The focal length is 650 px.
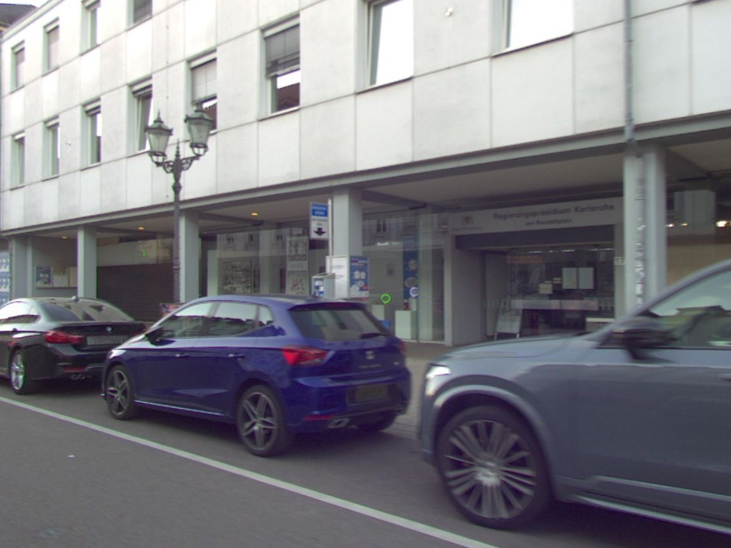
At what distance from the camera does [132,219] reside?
65.1 feet

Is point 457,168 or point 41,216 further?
point 41,216

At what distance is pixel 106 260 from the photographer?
89.9 ft

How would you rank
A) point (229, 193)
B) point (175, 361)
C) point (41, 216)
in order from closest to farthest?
point (175, 361) → point (229, 193) → point (41, 216)

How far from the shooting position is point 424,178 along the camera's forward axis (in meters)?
12.7

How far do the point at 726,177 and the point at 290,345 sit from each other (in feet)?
32.2

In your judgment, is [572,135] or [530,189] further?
[530,189]

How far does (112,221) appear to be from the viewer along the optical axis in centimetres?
2040

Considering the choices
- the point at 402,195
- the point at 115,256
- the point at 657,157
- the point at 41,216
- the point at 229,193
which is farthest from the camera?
the point at 115,256

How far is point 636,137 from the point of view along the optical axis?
9.38m

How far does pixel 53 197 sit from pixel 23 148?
335cm

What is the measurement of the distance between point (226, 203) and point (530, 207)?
24.6 ft

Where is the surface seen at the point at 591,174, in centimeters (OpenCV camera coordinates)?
(422, -180, 1203)

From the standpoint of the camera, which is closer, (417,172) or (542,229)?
(417,172)

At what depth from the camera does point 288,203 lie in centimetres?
1619

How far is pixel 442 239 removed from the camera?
16.4 meters

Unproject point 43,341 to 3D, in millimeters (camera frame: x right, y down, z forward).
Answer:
(-4435, 906, 8938)

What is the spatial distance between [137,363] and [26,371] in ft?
9.94

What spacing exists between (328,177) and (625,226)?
6.00 metres

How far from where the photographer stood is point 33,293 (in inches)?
1049

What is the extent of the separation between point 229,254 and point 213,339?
1616 centimetres

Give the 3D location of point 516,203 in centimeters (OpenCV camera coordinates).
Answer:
(355, -162, 1518)

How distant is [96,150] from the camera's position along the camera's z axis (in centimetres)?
2212
